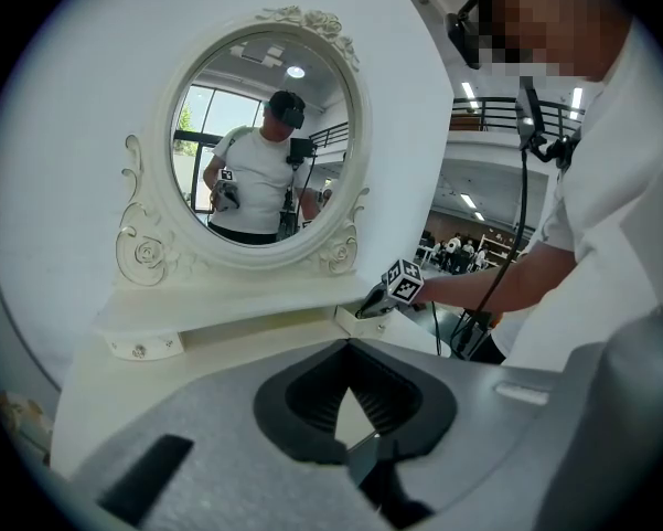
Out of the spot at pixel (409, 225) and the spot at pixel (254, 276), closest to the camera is the spot at pixel (254, 276).
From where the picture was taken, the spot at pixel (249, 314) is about 35.0 centimetres away.
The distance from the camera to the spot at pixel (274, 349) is 38.1 centimetres.
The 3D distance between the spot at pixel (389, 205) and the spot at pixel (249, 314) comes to 64.0 centimetres.
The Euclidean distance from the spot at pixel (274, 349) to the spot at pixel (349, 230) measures 42.3 centimetres.
